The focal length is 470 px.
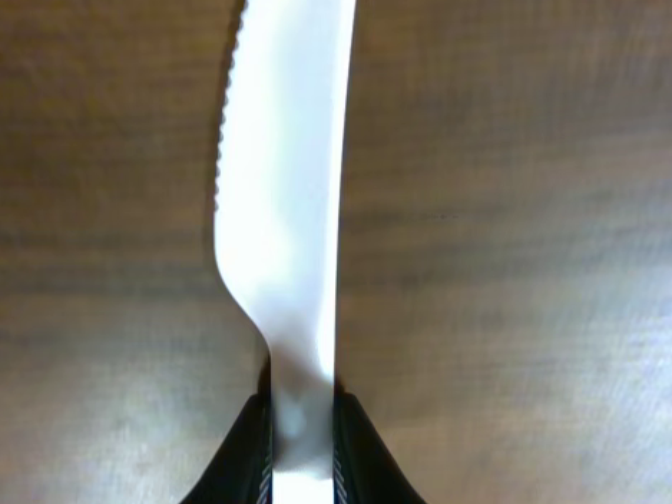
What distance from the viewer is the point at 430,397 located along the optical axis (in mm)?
97

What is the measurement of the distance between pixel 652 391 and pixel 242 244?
87 millimetres

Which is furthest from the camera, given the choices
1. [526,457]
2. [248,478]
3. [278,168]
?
[526,457]

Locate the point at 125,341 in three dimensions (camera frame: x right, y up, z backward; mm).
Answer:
(-43, -18, -93)

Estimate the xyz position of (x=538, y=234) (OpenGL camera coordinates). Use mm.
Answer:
(37, 3, -87)

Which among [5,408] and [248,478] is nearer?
[248,478]

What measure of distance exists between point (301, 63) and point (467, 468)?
9.0cm

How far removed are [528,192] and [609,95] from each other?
0.066ft

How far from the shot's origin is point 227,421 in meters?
0.099

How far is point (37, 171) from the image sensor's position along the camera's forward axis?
82 mm

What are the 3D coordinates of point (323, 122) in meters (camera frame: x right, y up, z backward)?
(-0.002, 0.022, -0.079)

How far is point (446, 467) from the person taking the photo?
4.04 inches

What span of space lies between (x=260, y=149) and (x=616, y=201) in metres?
0.064

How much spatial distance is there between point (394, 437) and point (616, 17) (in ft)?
0.285

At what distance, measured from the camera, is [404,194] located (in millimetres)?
84

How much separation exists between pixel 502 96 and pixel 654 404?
71mm

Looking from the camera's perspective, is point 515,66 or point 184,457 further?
point 184,457

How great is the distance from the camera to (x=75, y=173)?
0.083m

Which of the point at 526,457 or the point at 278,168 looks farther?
the point at 526,457

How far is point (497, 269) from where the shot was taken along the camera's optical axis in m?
0.089

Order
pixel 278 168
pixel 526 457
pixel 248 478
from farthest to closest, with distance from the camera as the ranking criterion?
pixel 526 457 > pixel 278 168 > pixel 248 478

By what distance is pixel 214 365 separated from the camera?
0.095m

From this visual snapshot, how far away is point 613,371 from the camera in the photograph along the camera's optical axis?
0.313ft
